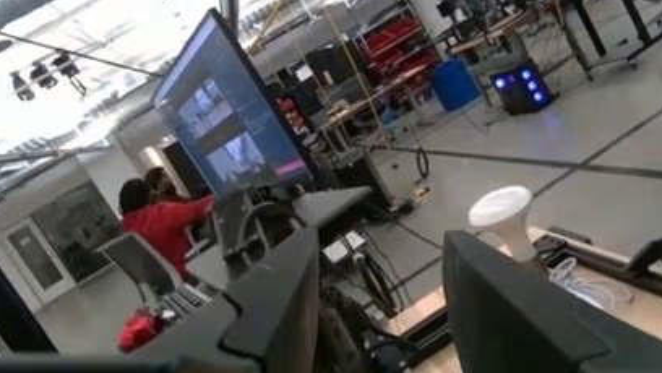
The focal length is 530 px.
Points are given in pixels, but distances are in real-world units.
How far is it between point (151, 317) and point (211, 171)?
45.3cm

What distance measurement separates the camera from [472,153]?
15.344 feet

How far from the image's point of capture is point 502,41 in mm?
5231

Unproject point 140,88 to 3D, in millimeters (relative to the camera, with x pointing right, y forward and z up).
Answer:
(-1788, 4879, 922)

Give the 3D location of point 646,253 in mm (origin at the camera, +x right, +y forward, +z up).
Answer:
(414, 690, -88)

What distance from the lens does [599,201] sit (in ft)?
9.17

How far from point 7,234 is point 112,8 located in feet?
7.55

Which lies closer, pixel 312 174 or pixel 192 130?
pixel 312 174

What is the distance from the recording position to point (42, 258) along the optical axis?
4.96m

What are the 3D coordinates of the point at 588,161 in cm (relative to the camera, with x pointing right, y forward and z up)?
(163.2, 332.1, 16.1)

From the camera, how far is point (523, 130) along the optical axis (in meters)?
4.48

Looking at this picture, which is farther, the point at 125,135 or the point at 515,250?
the point at 125,135

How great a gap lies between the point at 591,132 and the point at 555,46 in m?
1.96

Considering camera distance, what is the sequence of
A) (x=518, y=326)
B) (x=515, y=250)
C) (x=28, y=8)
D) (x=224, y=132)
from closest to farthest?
(x=518, y=326) → (x=515, y=250) → (x=224, y=132) → (x=28, y=8)

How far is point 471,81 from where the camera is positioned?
5579mm

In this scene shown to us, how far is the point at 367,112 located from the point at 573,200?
279.6 cm

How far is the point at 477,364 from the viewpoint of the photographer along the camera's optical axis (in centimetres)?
8.7

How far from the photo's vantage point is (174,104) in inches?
60.58

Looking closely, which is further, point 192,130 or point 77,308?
point 77,308

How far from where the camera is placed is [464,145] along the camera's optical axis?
503.2 cm

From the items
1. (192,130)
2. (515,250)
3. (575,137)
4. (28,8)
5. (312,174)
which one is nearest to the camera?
(515,250)

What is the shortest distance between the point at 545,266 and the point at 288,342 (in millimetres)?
781

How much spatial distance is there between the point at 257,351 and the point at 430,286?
2.98 metres
